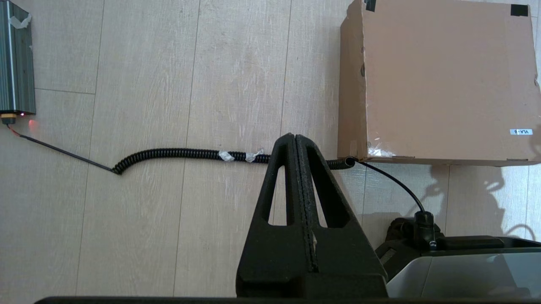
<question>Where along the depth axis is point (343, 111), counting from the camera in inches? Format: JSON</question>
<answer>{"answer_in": 21.1}</answer>
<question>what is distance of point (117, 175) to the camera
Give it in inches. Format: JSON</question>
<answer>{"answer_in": 20.0}</answer>
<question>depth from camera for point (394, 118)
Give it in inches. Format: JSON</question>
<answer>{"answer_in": 17.4}</answer>
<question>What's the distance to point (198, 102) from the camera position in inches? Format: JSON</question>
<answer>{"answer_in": 20.8}</answer>
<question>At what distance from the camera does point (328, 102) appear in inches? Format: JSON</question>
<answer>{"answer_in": 22.1}</answer>
